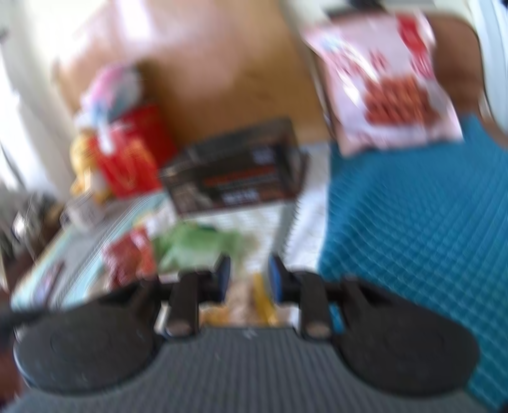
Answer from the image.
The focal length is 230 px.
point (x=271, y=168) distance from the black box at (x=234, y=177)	5.3cm.
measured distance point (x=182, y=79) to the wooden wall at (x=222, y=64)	10.7cm.
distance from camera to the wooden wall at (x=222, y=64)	42.7cm.
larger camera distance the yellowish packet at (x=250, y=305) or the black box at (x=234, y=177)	The black box.
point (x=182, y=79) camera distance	47.5cm.
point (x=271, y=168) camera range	30.3cm.
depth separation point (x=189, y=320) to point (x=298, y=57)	32.0cm.
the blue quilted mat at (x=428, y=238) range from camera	16.9cm.
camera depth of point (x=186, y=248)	25.7cm.
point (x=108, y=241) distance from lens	40.0cm.
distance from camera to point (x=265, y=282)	21.0cm.
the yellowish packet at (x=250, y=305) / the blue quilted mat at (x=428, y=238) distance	17.5cm.
